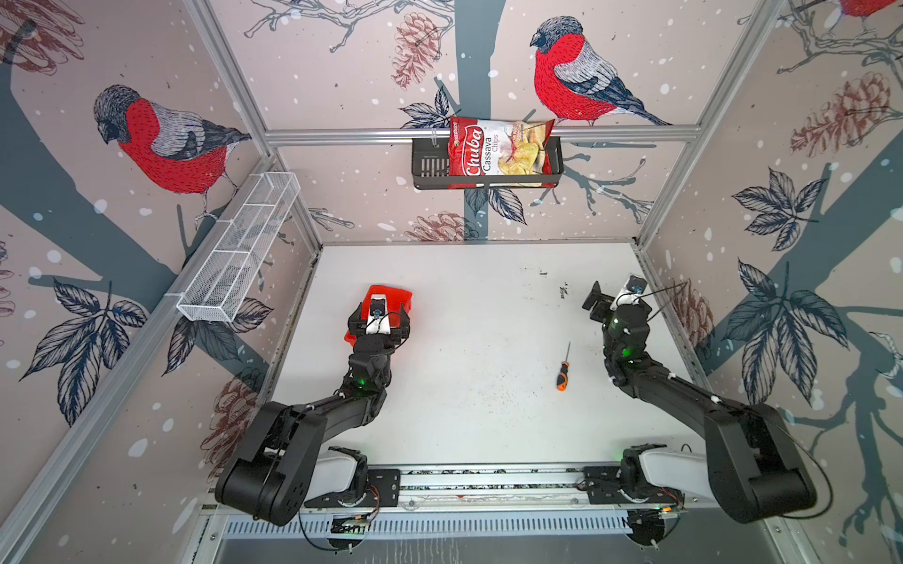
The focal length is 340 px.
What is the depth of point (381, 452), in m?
0.82
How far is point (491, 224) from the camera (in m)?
1.22
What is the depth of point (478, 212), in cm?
119.2
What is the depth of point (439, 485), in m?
0.76
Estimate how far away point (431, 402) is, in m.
0.87
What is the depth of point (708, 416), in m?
0.46
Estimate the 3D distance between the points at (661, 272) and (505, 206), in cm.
58.1
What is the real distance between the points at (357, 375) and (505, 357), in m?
0.44
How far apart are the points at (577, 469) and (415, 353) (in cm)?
49.4
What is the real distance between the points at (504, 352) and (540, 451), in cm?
25.9
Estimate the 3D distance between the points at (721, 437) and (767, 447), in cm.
8.8
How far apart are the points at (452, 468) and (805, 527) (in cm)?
73.8
